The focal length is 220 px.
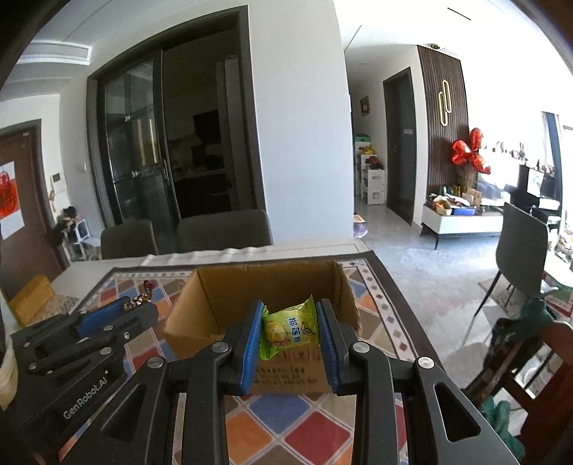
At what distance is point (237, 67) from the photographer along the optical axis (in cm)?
112.7

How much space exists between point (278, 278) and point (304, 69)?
135.3 centimetres

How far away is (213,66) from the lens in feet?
3.977

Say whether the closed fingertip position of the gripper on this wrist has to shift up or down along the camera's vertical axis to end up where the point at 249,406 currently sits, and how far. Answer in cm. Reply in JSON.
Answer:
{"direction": "down", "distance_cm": 20.1}

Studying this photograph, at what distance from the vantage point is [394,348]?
32.8 centimetres

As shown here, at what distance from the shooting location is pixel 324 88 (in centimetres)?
110.7

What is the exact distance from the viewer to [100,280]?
0.610 meters

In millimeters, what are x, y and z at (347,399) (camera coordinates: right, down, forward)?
(85, 225, 260)

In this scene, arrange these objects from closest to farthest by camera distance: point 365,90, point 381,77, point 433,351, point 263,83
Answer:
point 433,351
point 263,83
point 381,77
point 365,90

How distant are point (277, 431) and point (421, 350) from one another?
0.896 feet

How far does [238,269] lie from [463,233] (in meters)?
2.524

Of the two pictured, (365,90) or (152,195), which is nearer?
(152,195)

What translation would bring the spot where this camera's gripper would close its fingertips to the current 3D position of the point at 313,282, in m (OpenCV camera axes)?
(0.037, 0.021, 0.218)

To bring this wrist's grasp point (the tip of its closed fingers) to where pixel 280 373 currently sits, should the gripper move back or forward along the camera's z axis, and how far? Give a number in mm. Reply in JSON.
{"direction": "forward", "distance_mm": 111}

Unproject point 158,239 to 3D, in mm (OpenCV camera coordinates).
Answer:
(-1165, -67, 1718)

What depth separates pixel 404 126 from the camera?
253.4cm

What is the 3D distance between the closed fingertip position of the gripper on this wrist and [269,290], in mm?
232

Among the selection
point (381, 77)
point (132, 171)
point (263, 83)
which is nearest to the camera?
point (263, 83)

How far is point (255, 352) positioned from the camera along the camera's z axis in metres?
0.087

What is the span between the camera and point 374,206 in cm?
341.1

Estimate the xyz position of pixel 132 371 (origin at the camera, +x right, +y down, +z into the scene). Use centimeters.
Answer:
(-30.3, 24.2, 29.6)

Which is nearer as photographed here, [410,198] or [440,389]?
[440,389]

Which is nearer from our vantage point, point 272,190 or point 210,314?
point 210,314

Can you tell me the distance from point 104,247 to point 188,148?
291.1 cm

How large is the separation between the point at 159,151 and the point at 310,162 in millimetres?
1126

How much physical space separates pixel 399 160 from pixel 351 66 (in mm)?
1678

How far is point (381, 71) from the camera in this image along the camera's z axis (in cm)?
235.7
